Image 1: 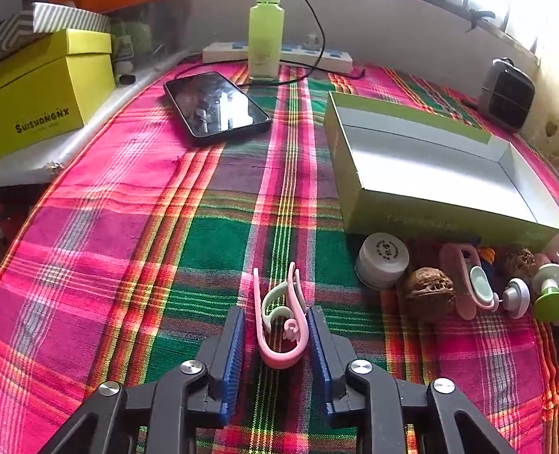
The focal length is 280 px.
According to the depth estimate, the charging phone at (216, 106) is 25.1 centimeters from the camera.
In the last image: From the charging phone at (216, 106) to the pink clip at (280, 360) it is 23.8 centimeters.
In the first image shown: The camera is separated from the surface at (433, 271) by 12.5 centimeters.
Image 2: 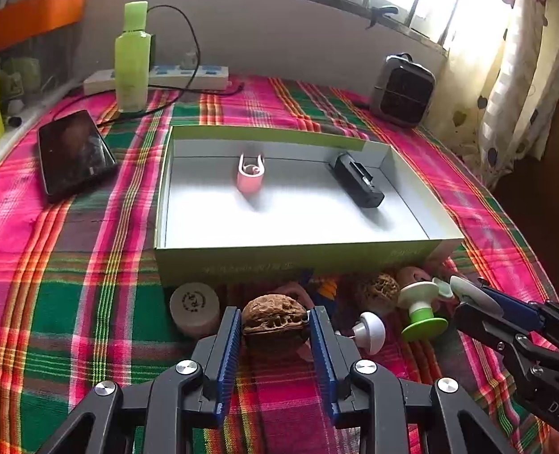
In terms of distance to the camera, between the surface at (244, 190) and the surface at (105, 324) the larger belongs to the surface at (244, 190).
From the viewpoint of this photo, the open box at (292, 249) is 15.7 centimeters away.
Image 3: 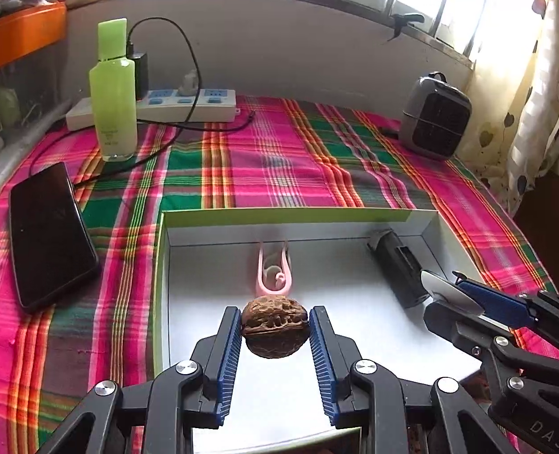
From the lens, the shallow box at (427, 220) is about 24.1 centimeters away.
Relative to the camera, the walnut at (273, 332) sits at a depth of 10.4 centimeters.
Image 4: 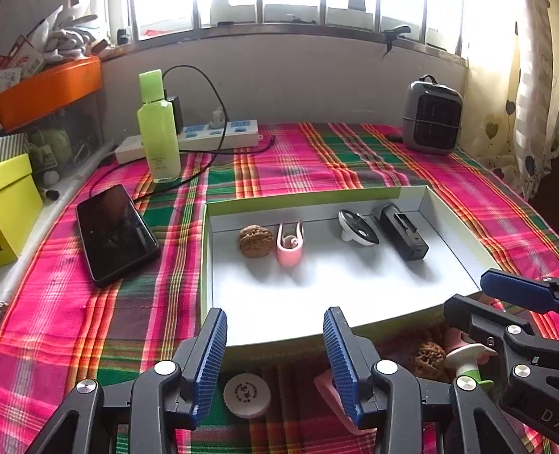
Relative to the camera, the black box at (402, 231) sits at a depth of 23.9 centimeters.
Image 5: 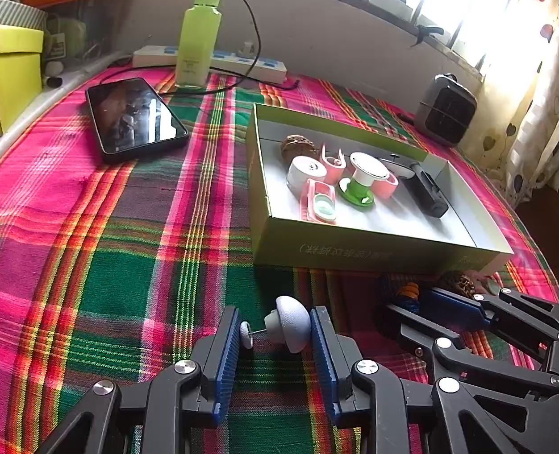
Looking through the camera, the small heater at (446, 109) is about 42.2 centimeters away.
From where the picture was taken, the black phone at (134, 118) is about 20.9 centimeters away.
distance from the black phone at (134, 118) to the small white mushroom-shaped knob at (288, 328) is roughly 21.9 centimeters
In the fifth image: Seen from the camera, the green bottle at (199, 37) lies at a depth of 26.6 centimeters.
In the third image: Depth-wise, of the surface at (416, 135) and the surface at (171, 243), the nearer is the surface at (171, 243).
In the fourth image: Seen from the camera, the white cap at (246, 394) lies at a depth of 13.3 centimeters.
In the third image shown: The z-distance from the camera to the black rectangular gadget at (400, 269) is 19.7 centimeters.
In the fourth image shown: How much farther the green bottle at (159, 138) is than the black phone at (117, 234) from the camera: 6.7 centimeters.
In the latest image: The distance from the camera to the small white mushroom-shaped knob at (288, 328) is 10.5 centimeters.
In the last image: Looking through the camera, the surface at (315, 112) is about 33.8 centimeters away.
